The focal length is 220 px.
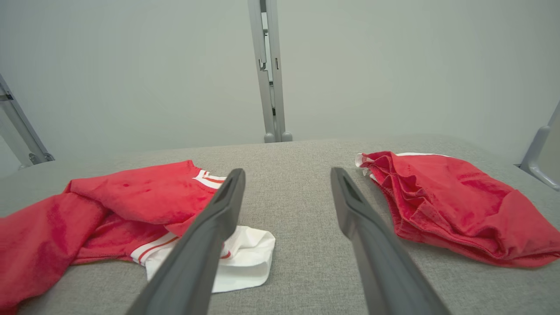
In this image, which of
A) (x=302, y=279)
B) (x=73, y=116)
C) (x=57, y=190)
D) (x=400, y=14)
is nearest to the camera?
(x=302, y=279)

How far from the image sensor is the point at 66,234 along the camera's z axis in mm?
227

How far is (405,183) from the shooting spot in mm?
211

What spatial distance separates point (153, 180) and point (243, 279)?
162mm

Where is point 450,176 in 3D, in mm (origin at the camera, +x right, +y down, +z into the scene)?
(209, 23, 256)

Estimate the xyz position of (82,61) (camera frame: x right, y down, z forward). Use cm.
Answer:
(-68.0, -33.0, 71.7)

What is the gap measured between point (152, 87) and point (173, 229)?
0.732 metres

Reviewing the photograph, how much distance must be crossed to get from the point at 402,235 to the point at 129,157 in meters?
0.511

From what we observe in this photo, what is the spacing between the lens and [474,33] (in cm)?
64.0

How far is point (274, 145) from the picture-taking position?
445mm

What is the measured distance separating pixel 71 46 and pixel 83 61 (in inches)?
2.30

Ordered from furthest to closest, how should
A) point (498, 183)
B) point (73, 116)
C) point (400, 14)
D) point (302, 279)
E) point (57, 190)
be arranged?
1. point (73, 116)
2. point (400, 14)
3. point (57, 190)
4. point (498, 183)
5. point (302, 279)

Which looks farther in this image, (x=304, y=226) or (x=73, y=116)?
(x=73, y=116)

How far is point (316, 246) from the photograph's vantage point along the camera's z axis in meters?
0.220

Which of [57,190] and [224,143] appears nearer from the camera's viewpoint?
[57,190]

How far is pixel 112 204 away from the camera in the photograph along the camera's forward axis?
22.2 cm

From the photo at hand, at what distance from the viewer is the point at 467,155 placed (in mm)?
372

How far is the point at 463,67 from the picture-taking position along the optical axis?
0.690 meters

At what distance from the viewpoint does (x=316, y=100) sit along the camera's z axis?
766 millimetres

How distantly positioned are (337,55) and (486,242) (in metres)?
0.651

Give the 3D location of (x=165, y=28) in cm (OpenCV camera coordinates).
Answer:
(-35.8, -40.8, 66.9)

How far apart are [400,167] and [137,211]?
26.8 centimetres

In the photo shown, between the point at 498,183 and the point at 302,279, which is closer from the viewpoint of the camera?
the point at 302,279
